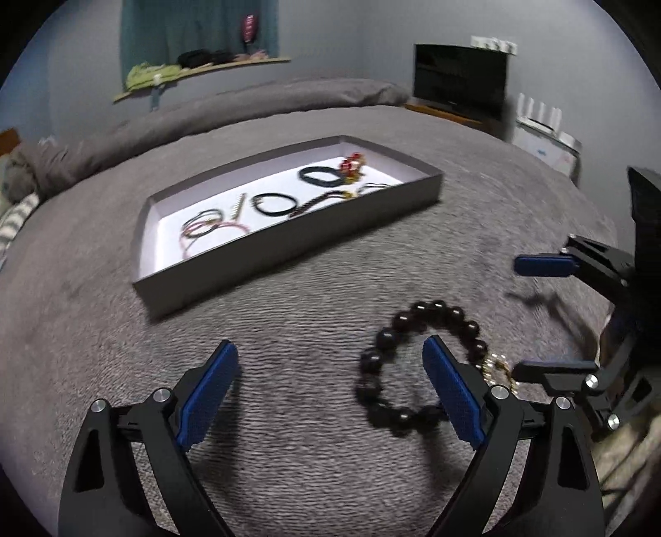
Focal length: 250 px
the TV seen at (461, 78) to the grey tray seen at (289, 243) straight line: 1.71 metres
the surface at (407, 432)-to-surface at (218, 332) depth gap: 0.03 metres
real distance the surface at (506, 266) to the surface at (218, 332): 0.24 metres
3D dist the surface at (231, 467) to the surface at (407, 432): 0.09 metres
